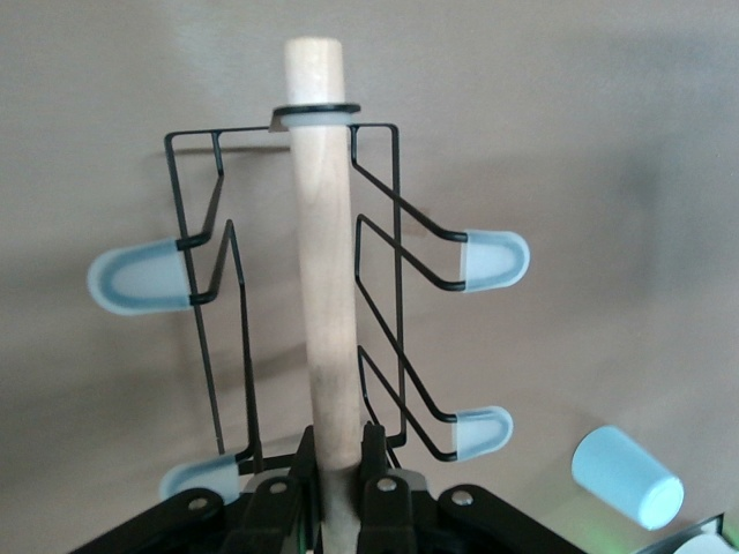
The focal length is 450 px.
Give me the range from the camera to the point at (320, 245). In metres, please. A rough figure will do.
approx. 0.12 metres

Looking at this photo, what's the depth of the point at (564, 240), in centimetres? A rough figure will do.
approx. 42 centimetres

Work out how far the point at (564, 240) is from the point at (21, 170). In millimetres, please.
approx. 424 millimetres

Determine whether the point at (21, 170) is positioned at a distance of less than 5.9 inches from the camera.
no

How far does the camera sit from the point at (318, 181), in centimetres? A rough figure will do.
approx. 11 centimetres

